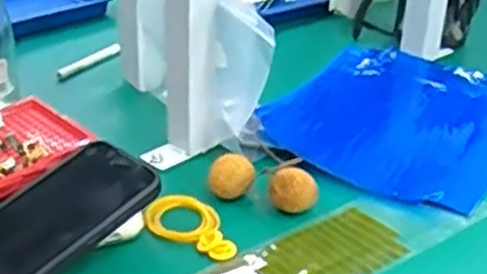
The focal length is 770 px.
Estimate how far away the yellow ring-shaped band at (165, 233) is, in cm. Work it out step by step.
Endpoints: (143, 218), (220, 218)
True size ≈ 5.8 cm
Size in pixels = 220 - 143 = 77 px
Depth = focal length × true size / size in pixels = 770 × 5.8 / 77 = 58.0 cm
